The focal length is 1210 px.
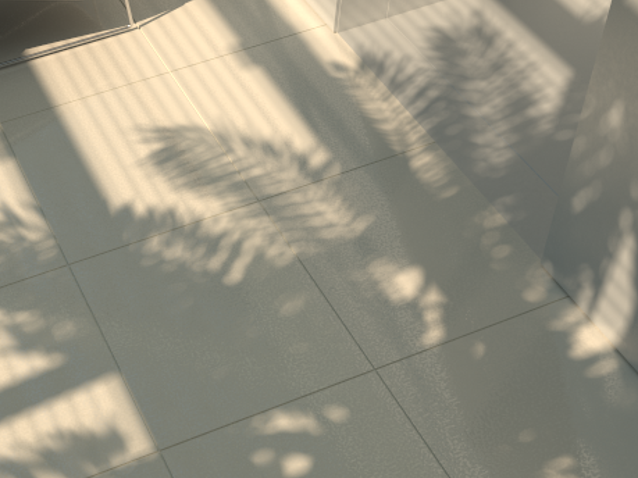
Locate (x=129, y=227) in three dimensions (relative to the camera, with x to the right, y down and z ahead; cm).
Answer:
(-77, -4, 515)

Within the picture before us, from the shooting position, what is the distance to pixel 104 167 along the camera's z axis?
5498 mm

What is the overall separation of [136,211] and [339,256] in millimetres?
922

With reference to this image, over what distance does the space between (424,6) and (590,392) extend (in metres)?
2.72

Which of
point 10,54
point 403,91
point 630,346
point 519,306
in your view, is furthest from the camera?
point 10,54

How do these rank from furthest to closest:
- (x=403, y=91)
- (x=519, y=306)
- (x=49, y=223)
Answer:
(x=403, y=91) → (x=49, y=223) → (x=519, y=306)

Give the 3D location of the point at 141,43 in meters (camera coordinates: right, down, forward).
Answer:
(-0.85, -0.91, 6.28)

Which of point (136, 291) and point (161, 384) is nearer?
point (161, 384)

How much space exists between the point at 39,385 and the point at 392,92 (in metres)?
2.20

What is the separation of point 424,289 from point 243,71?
1788 millimetres

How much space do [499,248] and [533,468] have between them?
1.15 metres

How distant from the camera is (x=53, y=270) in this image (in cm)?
499

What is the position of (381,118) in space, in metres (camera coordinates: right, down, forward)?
(0.28, -0.51, 5.59)

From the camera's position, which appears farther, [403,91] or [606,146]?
[403,91]

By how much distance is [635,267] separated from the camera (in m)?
4.17

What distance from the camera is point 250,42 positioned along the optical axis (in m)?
6.20

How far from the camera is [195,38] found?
6.27 meters

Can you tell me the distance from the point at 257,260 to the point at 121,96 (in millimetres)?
1413

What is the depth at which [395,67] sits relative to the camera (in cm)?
591

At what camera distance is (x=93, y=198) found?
17.5ft

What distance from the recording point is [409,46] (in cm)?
604

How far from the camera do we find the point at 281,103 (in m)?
5.76

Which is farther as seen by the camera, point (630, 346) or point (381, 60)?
point (381, 60)
